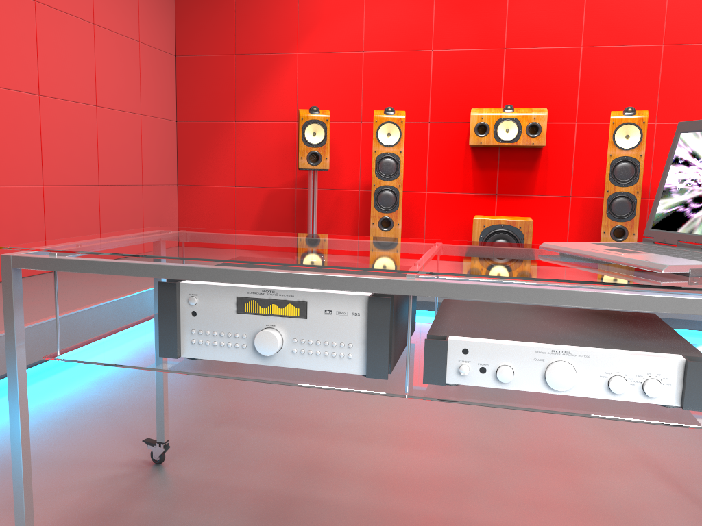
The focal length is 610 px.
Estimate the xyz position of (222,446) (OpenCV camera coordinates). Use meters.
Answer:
(-0.40, 0.57, 1.88)

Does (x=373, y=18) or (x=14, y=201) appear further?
(x=373, y=18)

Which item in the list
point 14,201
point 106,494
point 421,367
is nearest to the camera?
point 421,367

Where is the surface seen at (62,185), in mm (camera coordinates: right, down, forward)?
(-1708, -457, 3602)

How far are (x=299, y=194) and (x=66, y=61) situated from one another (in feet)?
5.92

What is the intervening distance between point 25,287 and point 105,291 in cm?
42

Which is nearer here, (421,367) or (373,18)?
(421,367)

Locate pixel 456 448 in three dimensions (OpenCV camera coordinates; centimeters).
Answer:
(33, 58, 191)

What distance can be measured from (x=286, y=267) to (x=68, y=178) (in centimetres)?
283

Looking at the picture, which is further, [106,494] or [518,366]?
[106,494]

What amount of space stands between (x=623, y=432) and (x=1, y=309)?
249cm

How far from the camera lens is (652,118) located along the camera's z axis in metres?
4.03

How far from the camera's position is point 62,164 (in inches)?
141

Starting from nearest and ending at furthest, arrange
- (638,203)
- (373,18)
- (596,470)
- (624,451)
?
1. (596,470)
2. (624,451)
3. (638,203)
4. (373,18)

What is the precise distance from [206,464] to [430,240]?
3.07ft

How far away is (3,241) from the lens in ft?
10.5

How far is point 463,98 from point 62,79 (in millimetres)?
2587

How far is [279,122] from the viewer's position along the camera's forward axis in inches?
182

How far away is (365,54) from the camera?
4410 millimetres

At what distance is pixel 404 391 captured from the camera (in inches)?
40.3

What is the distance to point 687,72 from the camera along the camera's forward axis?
3947 mm

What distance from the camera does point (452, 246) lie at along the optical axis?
1.34 meters

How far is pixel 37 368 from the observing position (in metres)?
2.59
